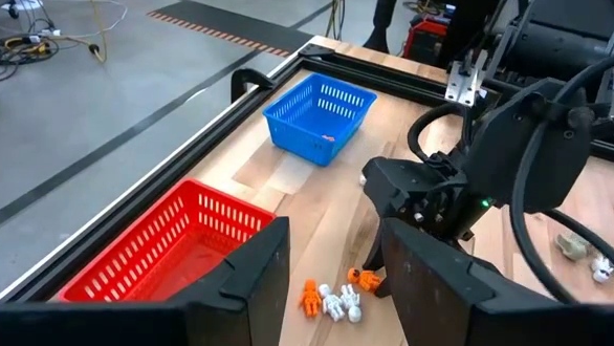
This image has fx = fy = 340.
[request] Compute the depth difference, the surface at (311, 17) minus the surface at (599, 6). Report lengths in m. Digits only.
[reply] 3.07
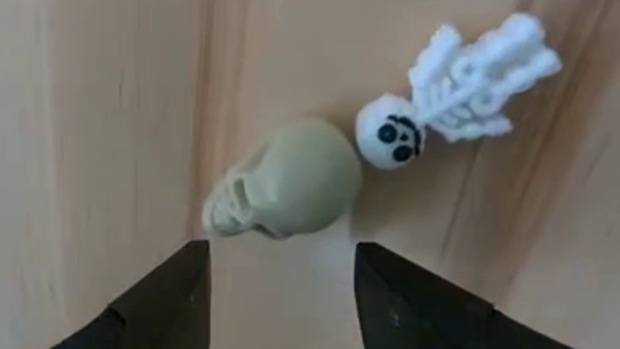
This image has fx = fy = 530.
[request] Compute the depth difference, the surface at (345, 286) minus the surface at (340, 172). Report lengths in m. Digits only.
[reply] 0.03
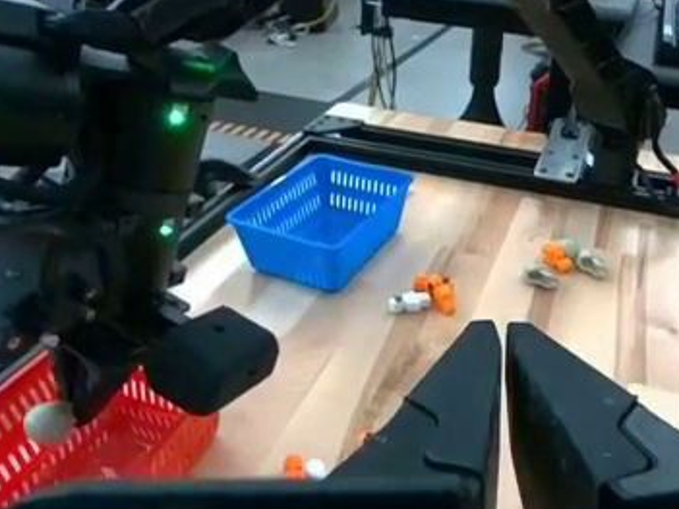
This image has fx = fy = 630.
[request] Compute the depth difference, the surface at (407, 182) minus the surface at (55, 312). Report lengths in m. Digits only.
[reply] 0.32
